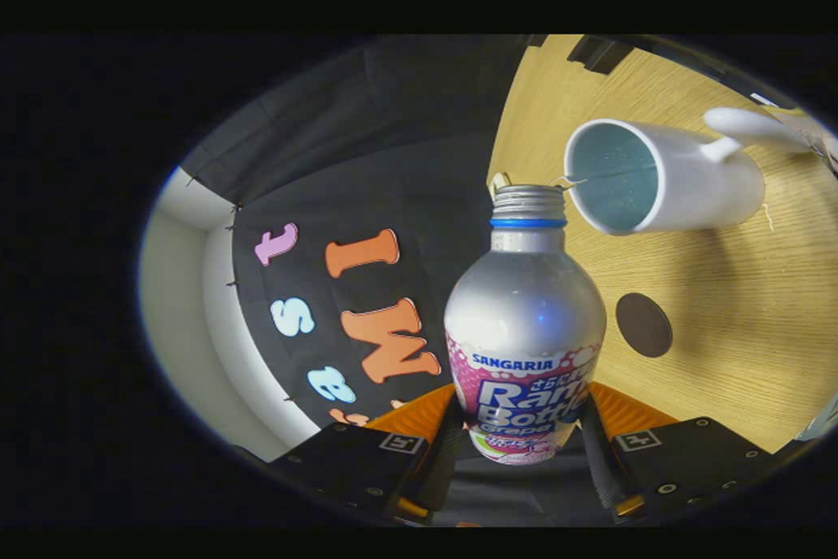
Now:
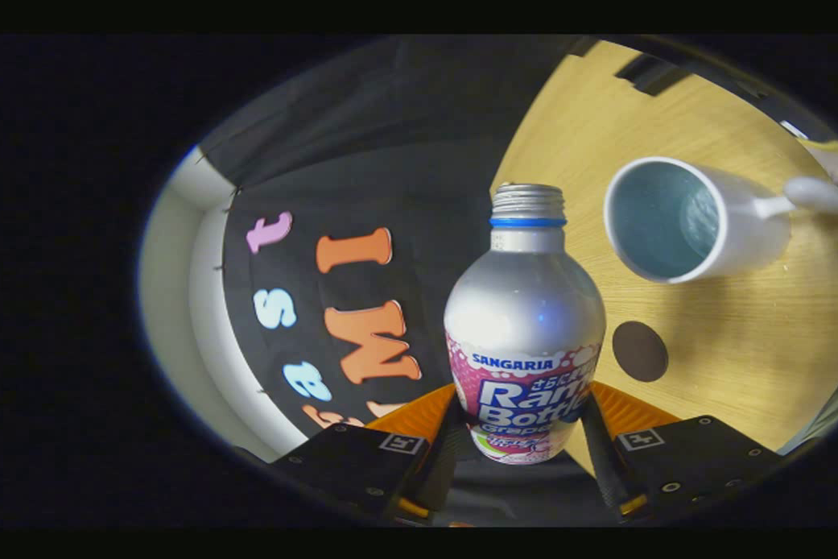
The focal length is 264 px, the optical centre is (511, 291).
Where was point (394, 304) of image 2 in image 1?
[407, 301]
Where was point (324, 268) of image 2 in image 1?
[335, 273]
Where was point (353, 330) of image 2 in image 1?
[371, 331]
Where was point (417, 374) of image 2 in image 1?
[437, 370]
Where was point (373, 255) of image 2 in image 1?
[381, 256]
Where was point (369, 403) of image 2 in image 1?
[393, 402]
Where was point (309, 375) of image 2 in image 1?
[333, 379]
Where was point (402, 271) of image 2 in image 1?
[412, 269]
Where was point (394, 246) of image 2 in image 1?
[401, 246]
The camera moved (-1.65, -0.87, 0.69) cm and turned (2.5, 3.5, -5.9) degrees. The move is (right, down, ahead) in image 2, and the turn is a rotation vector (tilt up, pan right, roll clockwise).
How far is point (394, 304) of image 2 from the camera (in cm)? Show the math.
Same point in image 1: (407, 301)
Lens distortion: small
Without the rotation = (407, 301) rotated by (-2.5, -3.5, 5.9) degrees = (387, 301)
Shift in x = 387 − 394 = -7 px, too small to triangulate
Estimated depth ≈ 68.7 cm
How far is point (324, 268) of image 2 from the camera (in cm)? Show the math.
Same point in image 1: (335, 273)
Lens distortion: too large to triangulate
Estimated depth ≈ 61.7 cm
